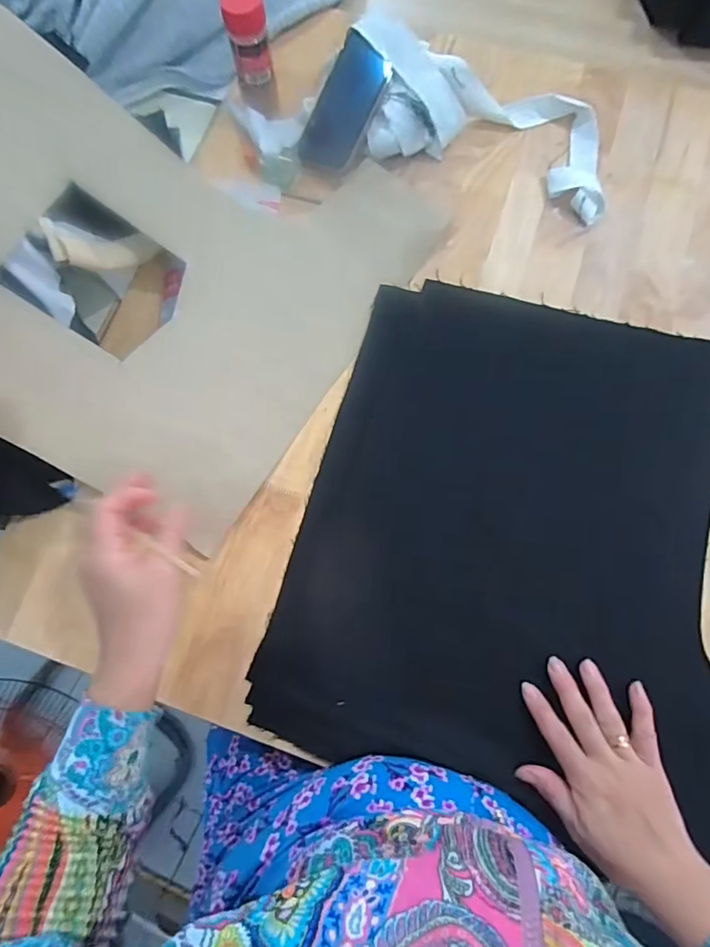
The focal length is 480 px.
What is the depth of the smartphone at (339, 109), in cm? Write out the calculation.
Opposite edges: (373, 46), (315, 171)
Real span parallel to the image plane ≈ 14.8 cm
Span in pixels = √((373 − 315)² + (171 − 46)²) = 138 px
Distance = focal length × real span ÷ span in pixels = 480 × 14.8 ÷ 138 = 51.5 cm
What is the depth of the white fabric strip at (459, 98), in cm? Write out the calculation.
Opposite edges: (354, 27), (598, 135)
Real span parallel to the image plane ≈ 28.2 cm
Span in pixels = √((598 − 354)² + (135 − 27)²) = 267 px
Distance = focal length × real span ÷ span in pixels = 480 × 28.2 ÷ 267 = 50.7 cm
